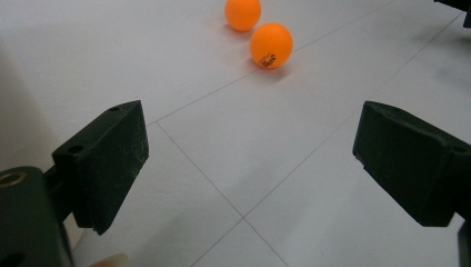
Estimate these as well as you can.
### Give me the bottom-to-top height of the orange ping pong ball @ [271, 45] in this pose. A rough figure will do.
38 mm

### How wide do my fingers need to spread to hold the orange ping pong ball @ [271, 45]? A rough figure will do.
38 mm

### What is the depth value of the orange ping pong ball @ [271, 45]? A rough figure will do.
208 mm

